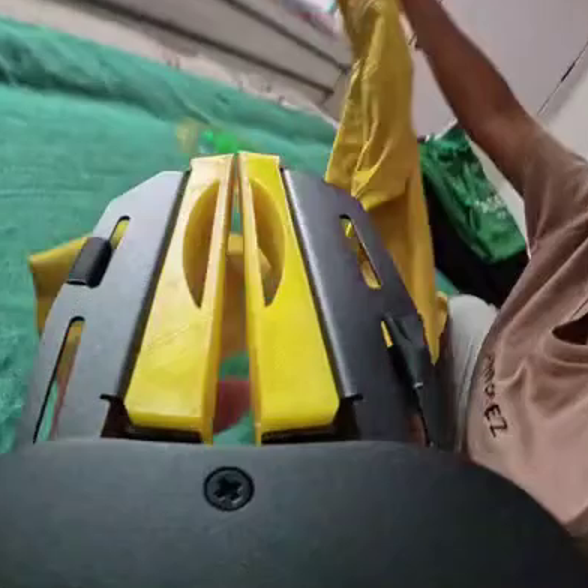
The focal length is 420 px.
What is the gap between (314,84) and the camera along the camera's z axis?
108.15 inches

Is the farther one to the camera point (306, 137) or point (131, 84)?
point (306, 137)

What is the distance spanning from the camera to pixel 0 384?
242mm

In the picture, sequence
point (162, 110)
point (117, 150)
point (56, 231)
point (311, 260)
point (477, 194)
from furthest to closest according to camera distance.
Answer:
point (477, 194) > point (162, 110) > point (117, 150) > point (56, 231) > point (311, 260)

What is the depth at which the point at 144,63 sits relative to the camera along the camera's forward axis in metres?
0.703

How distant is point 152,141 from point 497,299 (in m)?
0.844

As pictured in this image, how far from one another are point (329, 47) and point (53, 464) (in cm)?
291.1

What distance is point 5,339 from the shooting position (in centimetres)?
26.2

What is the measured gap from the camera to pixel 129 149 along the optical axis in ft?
1.721

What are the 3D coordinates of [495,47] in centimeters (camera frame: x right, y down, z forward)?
(143.9, -155.8, 237.6)

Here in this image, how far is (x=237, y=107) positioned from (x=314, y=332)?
940mm

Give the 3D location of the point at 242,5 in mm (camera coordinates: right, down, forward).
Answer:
(-221, -1319, 1633)

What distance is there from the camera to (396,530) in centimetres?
5.4

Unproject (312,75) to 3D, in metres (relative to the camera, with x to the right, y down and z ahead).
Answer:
(0.154, -1.463, 2.617)

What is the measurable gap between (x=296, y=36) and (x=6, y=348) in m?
2.418

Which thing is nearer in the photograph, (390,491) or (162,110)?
(390,491)

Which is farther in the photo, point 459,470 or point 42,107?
point 42,107

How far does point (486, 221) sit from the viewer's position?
105.3 cm

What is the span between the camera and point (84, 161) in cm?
44.0

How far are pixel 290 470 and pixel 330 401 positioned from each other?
0.70 inches

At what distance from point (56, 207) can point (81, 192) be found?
46 millimetres

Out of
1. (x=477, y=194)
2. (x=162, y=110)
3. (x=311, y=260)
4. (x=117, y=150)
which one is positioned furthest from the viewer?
(x=477, y=194)

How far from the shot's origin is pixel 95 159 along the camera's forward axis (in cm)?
45.7
